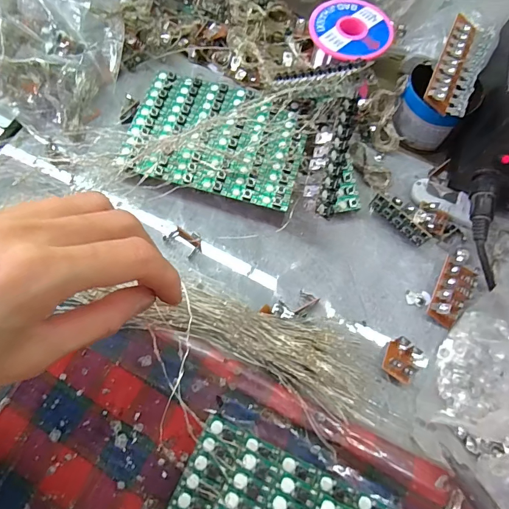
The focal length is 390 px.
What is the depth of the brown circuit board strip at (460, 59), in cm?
29.3
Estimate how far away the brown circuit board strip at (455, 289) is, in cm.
26.9
